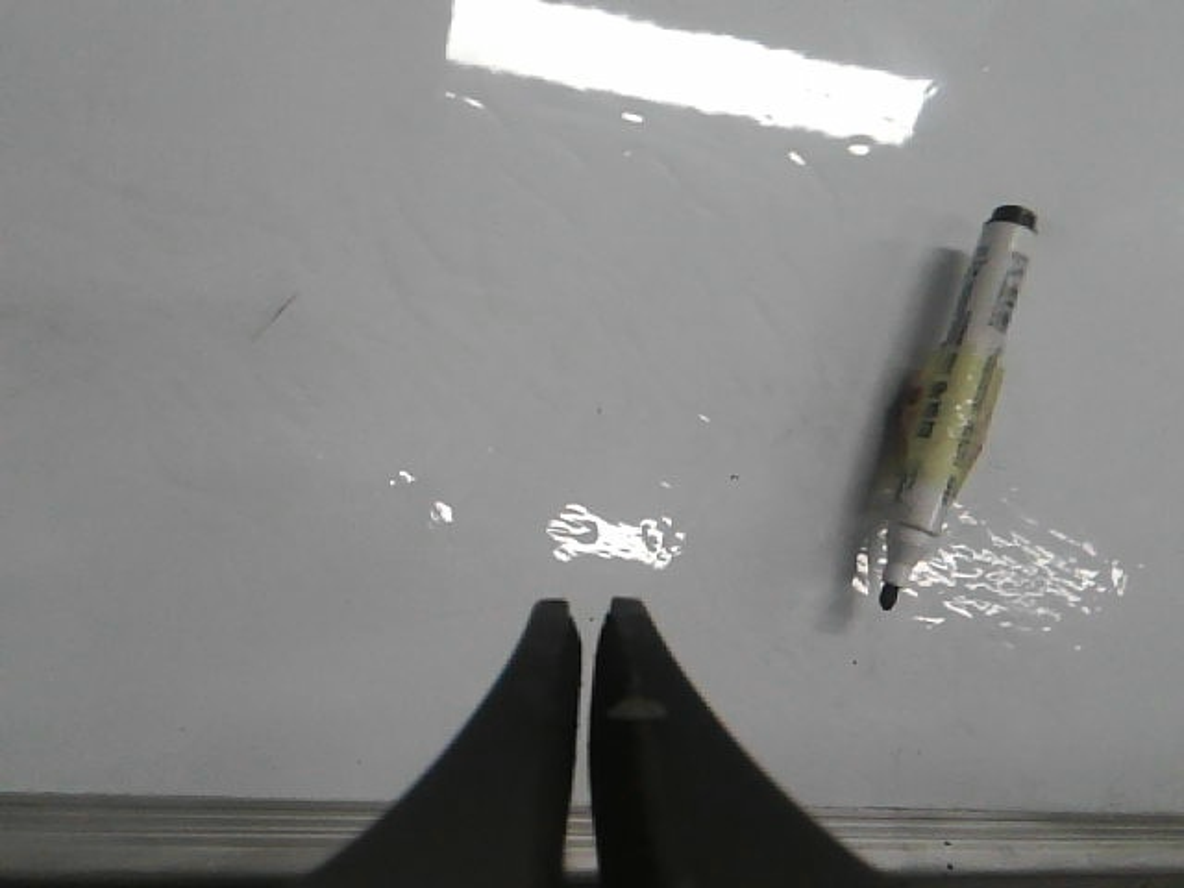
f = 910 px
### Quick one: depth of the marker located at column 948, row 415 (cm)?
27 centimeters

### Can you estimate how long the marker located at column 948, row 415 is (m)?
0.13 meters

